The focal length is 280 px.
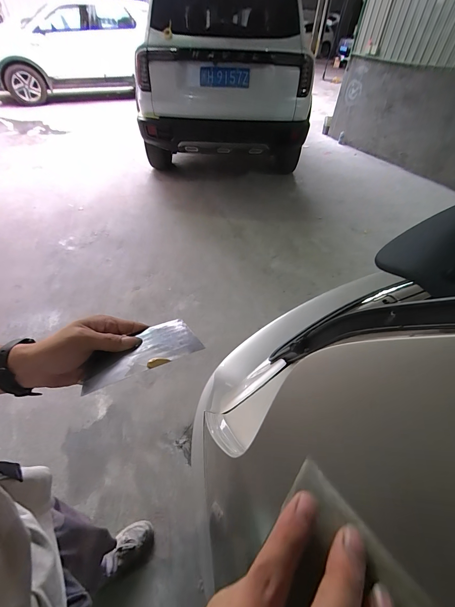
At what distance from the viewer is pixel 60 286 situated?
74.48 inches

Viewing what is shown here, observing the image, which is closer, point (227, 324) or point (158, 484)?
point (158, 484)

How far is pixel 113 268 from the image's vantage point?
210.8cm

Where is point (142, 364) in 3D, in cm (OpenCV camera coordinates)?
(-10.0, 7.2, 32.8)

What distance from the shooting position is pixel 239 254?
7.874 feet

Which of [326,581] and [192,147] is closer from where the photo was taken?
[326,581]

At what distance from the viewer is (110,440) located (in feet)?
4.264

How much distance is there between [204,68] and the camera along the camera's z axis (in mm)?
2104

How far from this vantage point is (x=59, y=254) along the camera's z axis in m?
2.094

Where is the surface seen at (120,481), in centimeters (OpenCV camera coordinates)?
(-45.9, 76.6, 119.4)

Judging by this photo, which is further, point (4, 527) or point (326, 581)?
point (4, 527)

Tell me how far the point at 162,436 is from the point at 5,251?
183.6 cm

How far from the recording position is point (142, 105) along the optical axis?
2094 mm

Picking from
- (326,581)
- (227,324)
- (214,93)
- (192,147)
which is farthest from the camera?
(192,147)

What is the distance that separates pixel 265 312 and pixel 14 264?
1.817m

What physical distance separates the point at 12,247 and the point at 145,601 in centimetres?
224.9

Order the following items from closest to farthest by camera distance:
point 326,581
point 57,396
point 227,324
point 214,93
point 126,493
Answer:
point 326,581
point 126,493
point 57,396
point 227,324
point 214,93

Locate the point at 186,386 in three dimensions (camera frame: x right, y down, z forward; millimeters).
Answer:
(-217, 437, 1471)

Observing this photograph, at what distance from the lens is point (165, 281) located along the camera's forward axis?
7.174ft

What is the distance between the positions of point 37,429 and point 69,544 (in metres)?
1.043

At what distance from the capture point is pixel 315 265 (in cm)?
237.8

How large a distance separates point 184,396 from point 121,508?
0.512 m

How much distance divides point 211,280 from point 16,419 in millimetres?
1431
